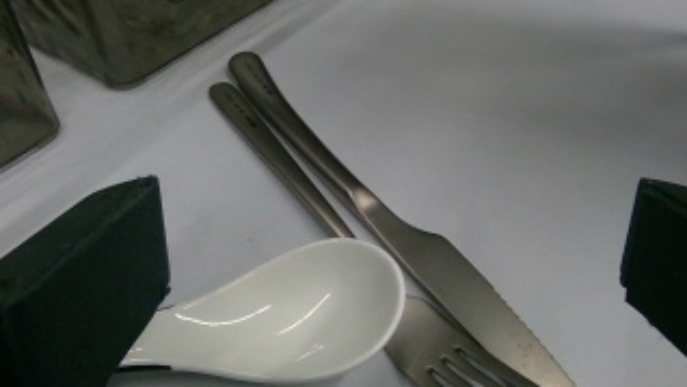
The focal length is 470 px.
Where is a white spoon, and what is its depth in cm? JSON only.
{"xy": [299, 318], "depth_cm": 14.1}
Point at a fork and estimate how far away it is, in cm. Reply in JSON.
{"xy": [437, 353], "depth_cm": 14.5}
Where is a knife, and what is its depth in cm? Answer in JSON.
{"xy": [426, 254], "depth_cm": 17.1}
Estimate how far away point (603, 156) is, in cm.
22.6
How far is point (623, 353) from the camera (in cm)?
15.7
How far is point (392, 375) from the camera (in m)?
0.143
